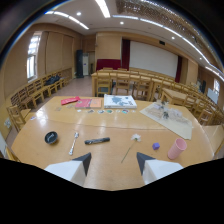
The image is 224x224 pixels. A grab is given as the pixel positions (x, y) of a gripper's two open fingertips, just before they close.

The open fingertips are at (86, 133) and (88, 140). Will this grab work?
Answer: No

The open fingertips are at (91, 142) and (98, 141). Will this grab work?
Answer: No

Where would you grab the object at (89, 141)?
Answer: [[95, 137], [95, 146]]

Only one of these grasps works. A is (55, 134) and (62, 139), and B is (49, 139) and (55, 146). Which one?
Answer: B

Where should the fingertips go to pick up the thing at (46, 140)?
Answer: [[50, 146], [52, 138]]

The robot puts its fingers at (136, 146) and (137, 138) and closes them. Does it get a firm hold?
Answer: No

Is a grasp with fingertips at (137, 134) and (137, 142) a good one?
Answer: Yes

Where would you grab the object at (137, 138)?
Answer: [[129, 137], [142, 137]]

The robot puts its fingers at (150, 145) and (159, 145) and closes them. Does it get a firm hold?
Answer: Yes

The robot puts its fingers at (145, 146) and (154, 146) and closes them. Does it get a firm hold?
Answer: No

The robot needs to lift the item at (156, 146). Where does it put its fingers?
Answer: [[150, 149], [160, 147]]

